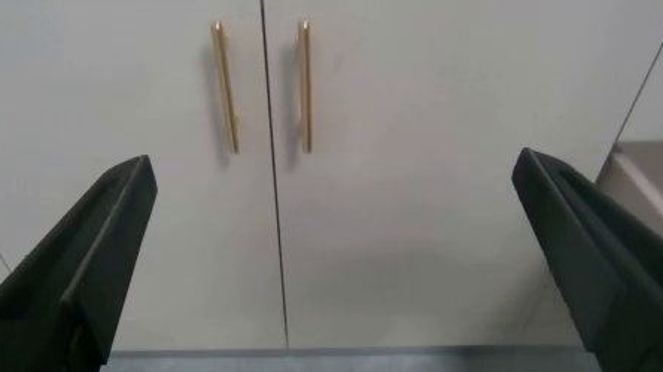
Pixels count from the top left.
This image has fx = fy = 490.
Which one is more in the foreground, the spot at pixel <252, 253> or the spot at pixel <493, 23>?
The spot at pixel <493, 23>
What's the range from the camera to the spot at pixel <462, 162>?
~57.7 centimetres
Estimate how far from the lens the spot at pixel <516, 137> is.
~55.8 centimetres
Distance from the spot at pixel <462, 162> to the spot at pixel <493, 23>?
~16.8 centimetres
